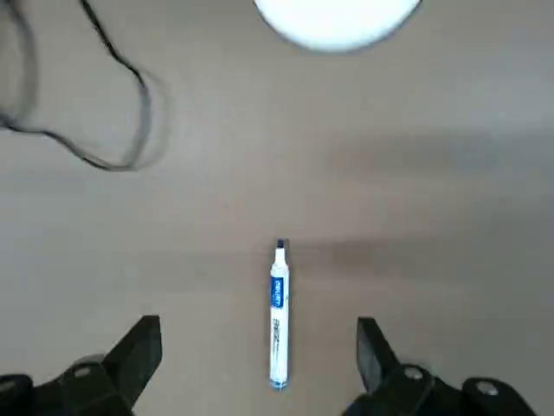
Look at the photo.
- What's the depth of the marker in this frame? Round it. Don't use digits.
- Twelve inches.
- If I'm looking through this camera, how far away is point <338, 341>? Round it. Don't use digits.
- Twelve inches.
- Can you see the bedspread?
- Nope.
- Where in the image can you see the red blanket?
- Not visible.
